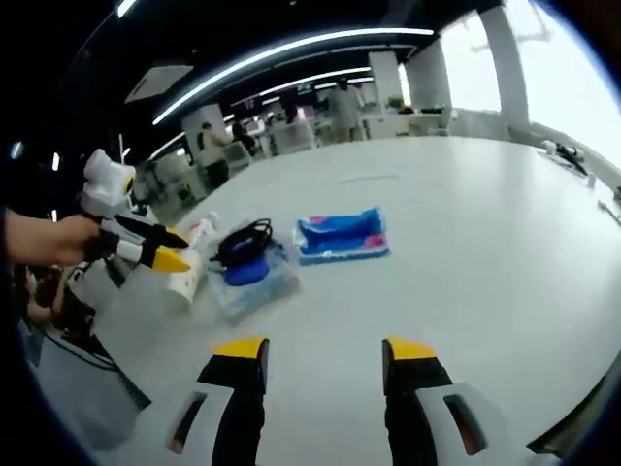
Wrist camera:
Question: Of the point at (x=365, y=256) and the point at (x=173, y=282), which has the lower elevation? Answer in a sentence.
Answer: It's the point at (x=365, y=256).

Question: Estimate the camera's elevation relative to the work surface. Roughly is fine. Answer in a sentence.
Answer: It's 185 mm up.

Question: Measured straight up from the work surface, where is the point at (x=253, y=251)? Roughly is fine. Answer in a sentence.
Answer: It's 22 mm up.

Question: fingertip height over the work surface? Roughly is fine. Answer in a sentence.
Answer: The tips are 66 mm up.

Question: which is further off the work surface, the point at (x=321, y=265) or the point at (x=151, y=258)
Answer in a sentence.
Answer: It's the point at (x=151, y=258).

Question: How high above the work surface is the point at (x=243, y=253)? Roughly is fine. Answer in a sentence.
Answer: It's 23 mm up.

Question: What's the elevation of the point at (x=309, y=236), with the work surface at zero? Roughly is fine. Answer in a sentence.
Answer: Its height is 20 mm.

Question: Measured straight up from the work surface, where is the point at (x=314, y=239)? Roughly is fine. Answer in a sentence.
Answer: Its height is 16 mm.

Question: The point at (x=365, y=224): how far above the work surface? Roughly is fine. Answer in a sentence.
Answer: Its height is 22 mm.

